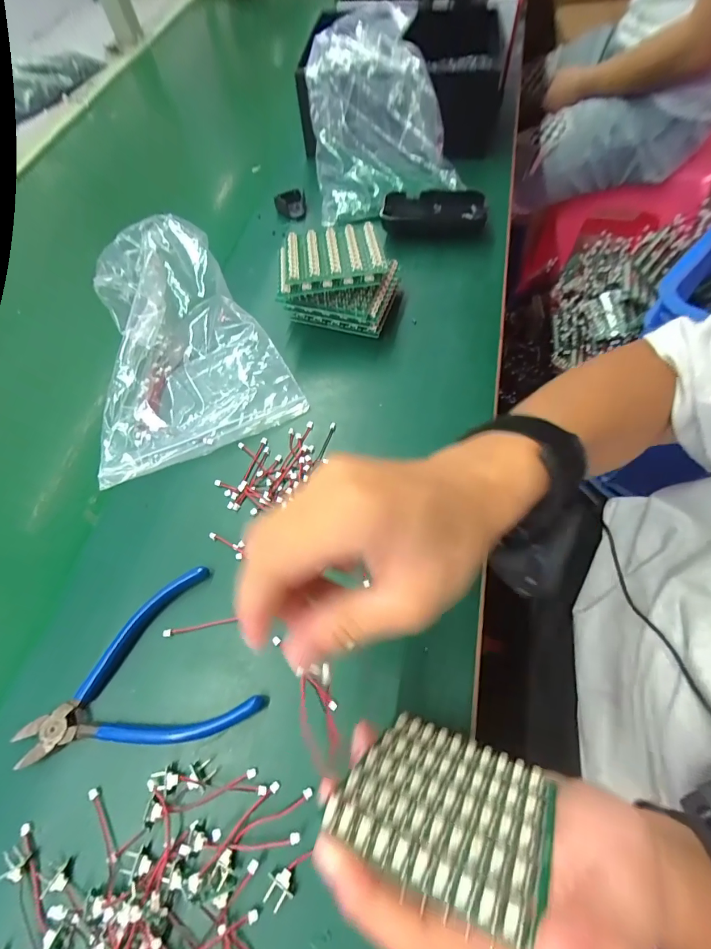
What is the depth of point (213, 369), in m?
0.328
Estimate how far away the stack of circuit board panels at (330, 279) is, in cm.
38.9
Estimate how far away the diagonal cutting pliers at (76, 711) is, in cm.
26.2
